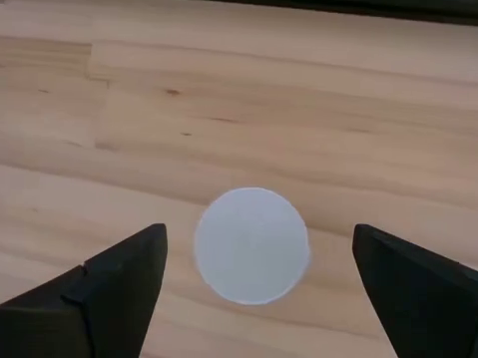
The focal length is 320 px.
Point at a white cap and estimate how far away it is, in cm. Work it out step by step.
Pixel: (250, 244)
Edge pixels: (251, 187), (251, 304)
Apparent size = 304 - 187 = 117 px
Physical size: about 4.4 cm
Distance from the camera = focal length * physical size / apparent size = 320 * 4.4 / 117 = 12.0 cm
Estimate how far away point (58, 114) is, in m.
0.22
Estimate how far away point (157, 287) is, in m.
0.10
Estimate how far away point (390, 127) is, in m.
0.19
